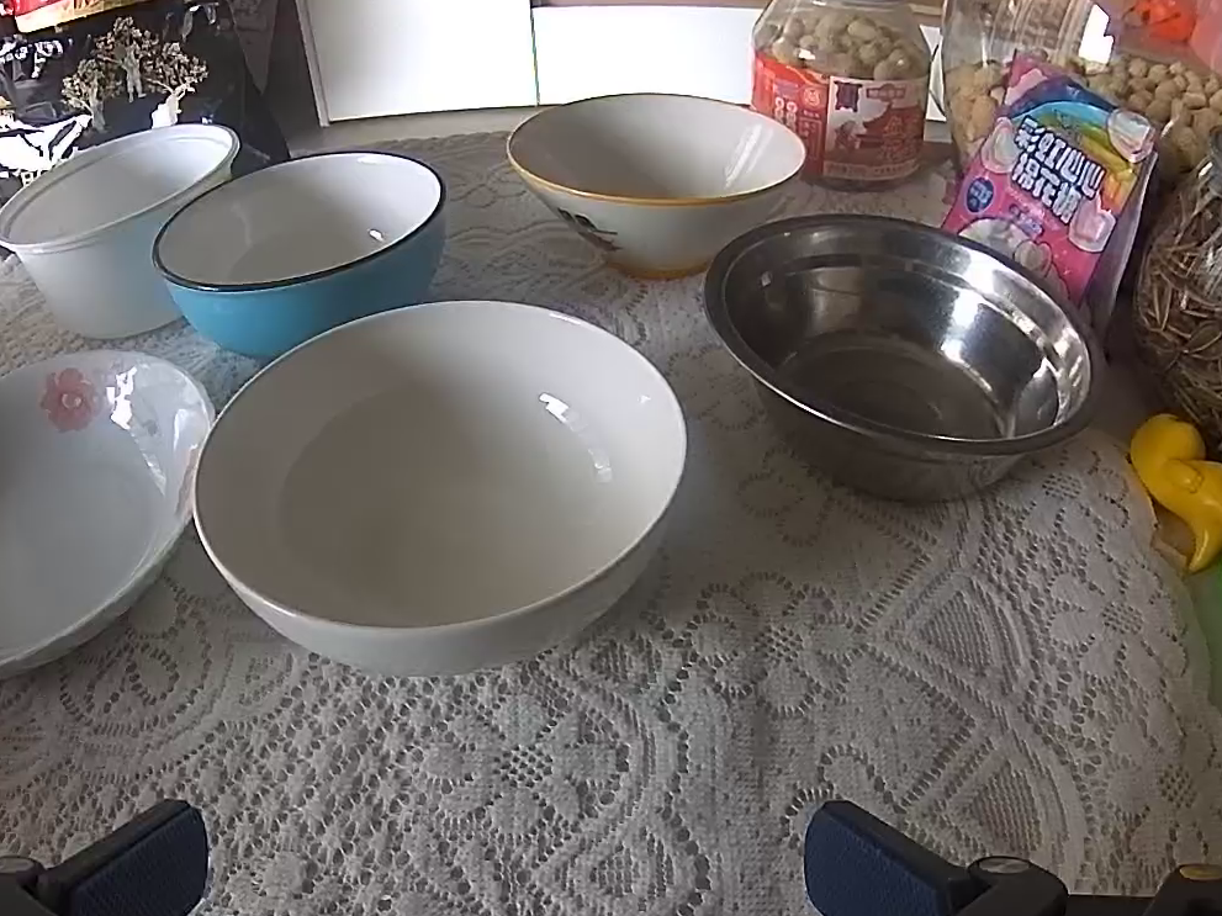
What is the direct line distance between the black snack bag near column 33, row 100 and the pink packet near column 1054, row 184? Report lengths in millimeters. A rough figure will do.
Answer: 623 mm
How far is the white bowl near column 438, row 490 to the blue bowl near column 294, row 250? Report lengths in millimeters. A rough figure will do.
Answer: 190 mm
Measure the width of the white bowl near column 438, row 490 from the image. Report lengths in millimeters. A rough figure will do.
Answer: 159 mm
